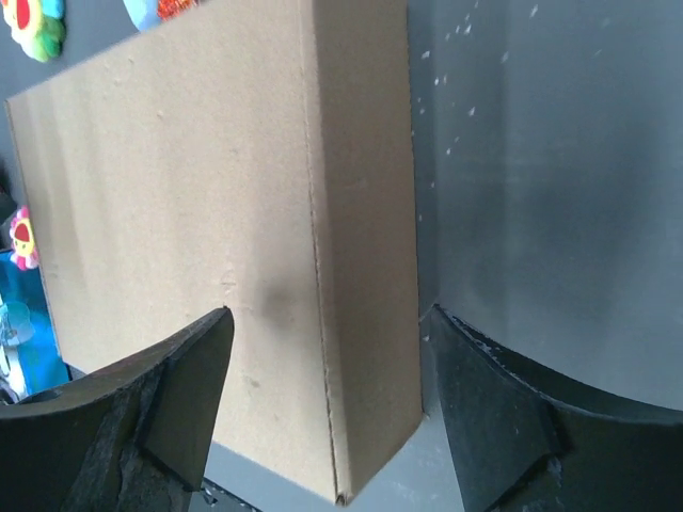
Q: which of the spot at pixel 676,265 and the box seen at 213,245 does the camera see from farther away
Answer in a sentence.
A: Between the spot at pixel 676,265 and the box seen at 213,245, the one lying at greater depth is the box seen at 213,245.
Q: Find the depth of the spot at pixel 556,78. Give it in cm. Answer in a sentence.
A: The depth of the spot at pixel 556,78 is 13.7 cm.
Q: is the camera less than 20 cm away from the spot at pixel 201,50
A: yep
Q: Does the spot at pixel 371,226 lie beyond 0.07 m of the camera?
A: yep
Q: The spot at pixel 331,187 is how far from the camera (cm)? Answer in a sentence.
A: The spot at pixel 331,187 lies at roughly 13.0 cm from the camera.
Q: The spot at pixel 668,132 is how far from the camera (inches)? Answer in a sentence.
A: Along the camera's viewing axis, the spot at pixel 668,132 is 4.9 in out.
